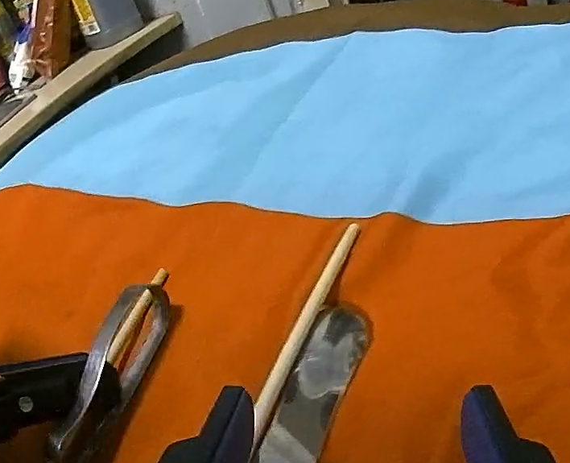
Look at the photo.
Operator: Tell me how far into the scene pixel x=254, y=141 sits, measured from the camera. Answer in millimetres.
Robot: Around 258 millimetres
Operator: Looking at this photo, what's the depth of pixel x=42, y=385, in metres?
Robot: Around 0.145 metres
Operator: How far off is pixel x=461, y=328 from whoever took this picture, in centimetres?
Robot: Around 14.1 centimetres
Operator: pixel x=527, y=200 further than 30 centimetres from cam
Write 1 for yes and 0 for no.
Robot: 0
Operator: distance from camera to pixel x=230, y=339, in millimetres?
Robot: Around 168 millimetres
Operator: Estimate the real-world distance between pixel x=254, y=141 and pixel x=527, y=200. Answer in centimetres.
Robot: Around 14.3 centimetres
